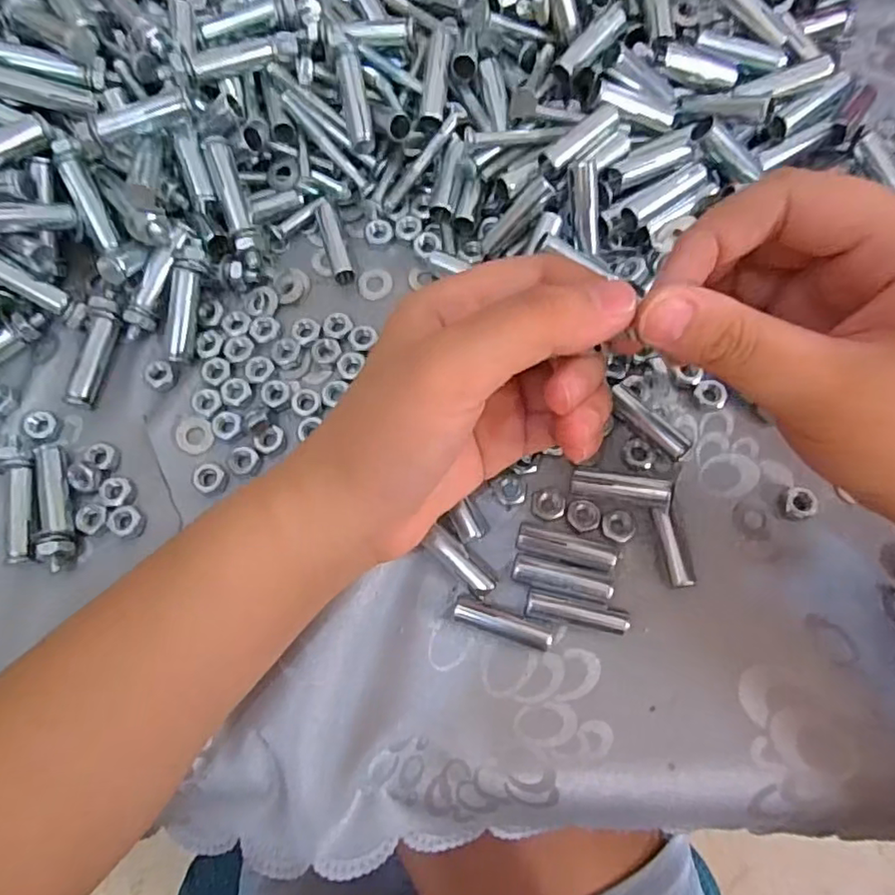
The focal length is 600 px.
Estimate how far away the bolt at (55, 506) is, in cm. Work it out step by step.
Endpoints: (54, 443), (57, 569)
Physical size ≈ 5.3 cm
Size in the image = √((57 - 54)² + (569 - 443)²) = 126 px
Depth = focal length · physical size / size in the image = 600 · 5.3 / 126 = 25.2 cm
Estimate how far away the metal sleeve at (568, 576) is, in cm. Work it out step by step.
Endpoints: (512, 568), (613, 594)
Physical size ≈ 4.2 cm
Size in the image = √((613 - 512)² + (594 - 568)²) = 104 px
Depth = focal length · physical size / size in the image = 600 · 4.2 / 104 = 24.2 cm
